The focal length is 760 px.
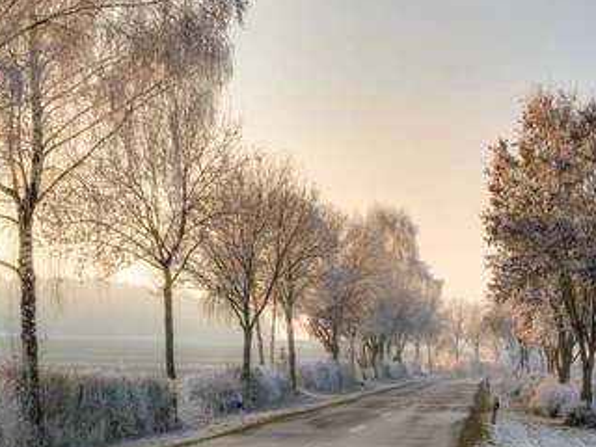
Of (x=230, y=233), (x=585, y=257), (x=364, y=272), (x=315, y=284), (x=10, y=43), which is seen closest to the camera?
(x=10, y=43)

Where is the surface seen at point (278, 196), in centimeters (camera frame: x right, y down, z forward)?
(-104, -145, 4020)

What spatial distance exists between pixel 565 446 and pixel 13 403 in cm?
1428

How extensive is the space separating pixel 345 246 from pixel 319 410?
76.5 feet

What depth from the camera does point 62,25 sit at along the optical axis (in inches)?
550

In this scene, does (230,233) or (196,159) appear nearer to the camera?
(196,159)

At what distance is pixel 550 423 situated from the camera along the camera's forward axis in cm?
2854

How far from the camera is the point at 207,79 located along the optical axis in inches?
621

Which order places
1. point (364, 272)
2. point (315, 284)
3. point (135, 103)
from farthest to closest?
point (364, 272) → point (315, 284) → point (135, 103)

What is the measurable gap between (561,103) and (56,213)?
21.0 meters

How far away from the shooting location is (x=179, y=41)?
1439cm

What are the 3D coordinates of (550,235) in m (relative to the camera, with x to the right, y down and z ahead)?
(9.42, 0.43, 28.53)

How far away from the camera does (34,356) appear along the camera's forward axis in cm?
1782

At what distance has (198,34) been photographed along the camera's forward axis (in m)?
14.3

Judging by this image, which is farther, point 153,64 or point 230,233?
point 230,233

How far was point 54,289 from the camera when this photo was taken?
18605 millimetres

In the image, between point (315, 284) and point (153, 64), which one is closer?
point (153, 64)

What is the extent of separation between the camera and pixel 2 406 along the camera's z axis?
16190 millimetres

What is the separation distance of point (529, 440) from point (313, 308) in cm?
3351

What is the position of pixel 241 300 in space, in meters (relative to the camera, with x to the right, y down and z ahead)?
(-2.88, 3.88, 38.80)

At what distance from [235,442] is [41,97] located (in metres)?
9.73

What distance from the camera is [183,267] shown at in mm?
28995

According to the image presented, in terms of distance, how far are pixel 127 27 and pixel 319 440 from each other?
1156cm
